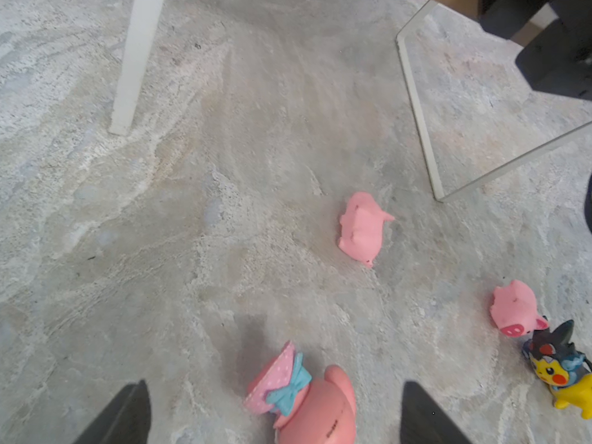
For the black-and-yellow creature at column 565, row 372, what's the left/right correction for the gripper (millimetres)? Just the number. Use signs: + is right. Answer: 221
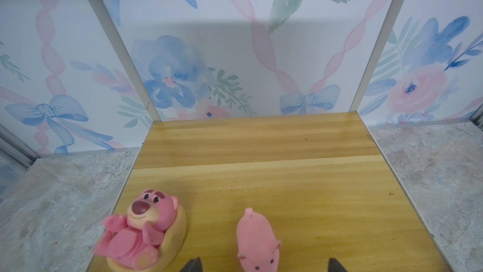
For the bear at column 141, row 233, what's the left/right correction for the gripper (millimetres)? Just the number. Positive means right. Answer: -88
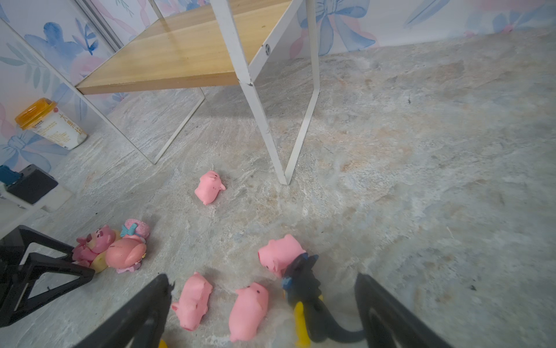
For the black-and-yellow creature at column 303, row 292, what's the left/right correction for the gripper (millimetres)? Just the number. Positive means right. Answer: 31
